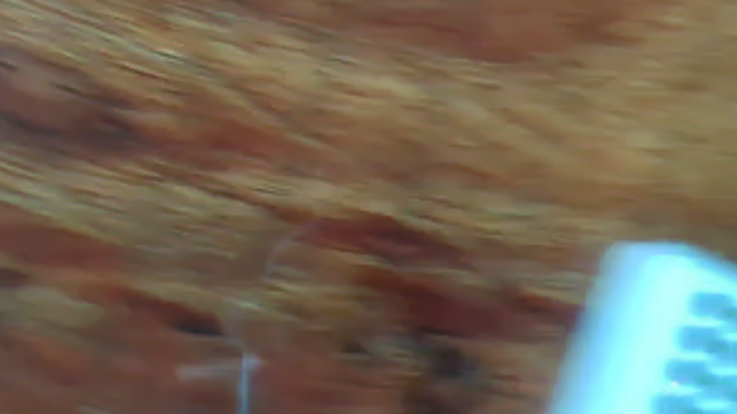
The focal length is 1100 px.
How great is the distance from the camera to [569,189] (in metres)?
0.38

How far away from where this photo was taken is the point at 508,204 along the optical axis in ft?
1.24

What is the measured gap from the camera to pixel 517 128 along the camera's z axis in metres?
0.38

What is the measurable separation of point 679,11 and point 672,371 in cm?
12.7

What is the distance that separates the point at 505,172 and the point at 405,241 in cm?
4.2

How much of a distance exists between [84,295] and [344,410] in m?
0.10

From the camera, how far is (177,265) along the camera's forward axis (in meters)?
0.38

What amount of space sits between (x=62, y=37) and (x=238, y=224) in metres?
0.09

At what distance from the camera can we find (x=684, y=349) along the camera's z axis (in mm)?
324

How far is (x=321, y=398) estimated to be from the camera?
0.38m

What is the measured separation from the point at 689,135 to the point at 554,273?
0.215 ft

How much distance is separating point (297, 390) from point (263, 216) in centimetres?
6.0

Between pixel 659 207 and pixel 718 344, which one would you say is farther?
pixel 659 207

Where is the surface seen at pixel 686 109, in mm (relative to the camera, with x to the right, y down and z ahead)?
(108, -34, 379)

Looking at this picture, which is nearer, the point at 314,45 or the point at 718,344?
the point at 718,344

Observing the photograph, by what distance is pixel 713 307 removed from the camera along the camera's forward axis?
324 millimetres

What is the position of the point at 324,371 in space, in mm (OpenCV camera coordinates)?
(-15, 56, 378)

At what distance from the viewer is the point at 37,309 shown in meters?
0.37

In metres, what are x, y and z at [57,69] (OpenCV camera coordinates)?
(-0.106, -0.047, 0.373)

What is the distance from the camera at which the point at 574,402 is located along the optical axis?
37.1cm

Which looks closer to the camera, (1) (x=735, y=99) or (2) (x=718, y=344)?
(2) (x=718, y=344)
